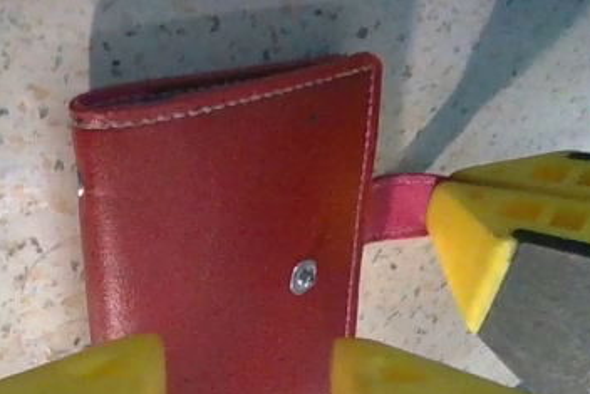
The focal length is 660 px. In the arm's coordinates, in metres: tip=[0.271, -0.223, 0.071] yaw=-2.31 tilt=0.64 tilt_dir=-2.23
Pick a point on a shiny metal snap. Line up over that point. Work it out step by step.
Shiny metal snap: pixel (302, 279)
Where the gripper would land: (114, 235)
Error right in the picture ≈ 0.046 m
Error up in the picture ≈ -0.028 m
Picture right, in the arm's axes = (cos(yaw), sin(yaw)) = (cos(-2.31), sin(-2.31)) = (-0.674, -0.739)
Picture up, in the arm's axes = (-sin(yaw), cos(yaw)) = (0.739, -0.674)
Move = error right × picture right + error up × picture up = 0.046 × (-0.674, -0.739) + (-0.028) × (0.739, -0.674) = (-0.052, -0.015) m
New position = tip + move = (0.271, -0.223) + (-0.052, -0.015) = (0.219, -0.238) m
Length of the move = √((-0.052)² + (-0.015)²) = 0.054 m
Lined up to begin with (within 0.02 m)? 0.054 ≥ 0.02, so no
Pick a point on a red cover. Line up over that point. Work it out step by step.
Red cover: pixel (228, 178)
Where the gripper would land: (114, 235)
Error right in the picture ≈ 0.026 m
Error up in the picture ≈ 0.005 m
Picture right, in the arm's axes = (cos(yaw), sin(yaw)) = (cos(-2.31), sin(-2.31)) = (-0.674, -0.739)
Picture up, in the arm's axes = (-sin(yaw), cos(yaw)) = (0.739, -0.674)
Move = error right × picture right + error up × picture up = 0.026 × (-0.674, -0.739) + 0.005 × (0.739, -0.674) = (-0.014, -0.023) m
New position = tip + move = (0.271, -0.223) + (-0.014, -0.023) = (0.257, -0.246) m
Length of the move = √((-0.014)² + (-0.023)²) = 0.027 m
Lined up to begin with (within 0.02 m)? 0.027 ≥ 0.02, so no
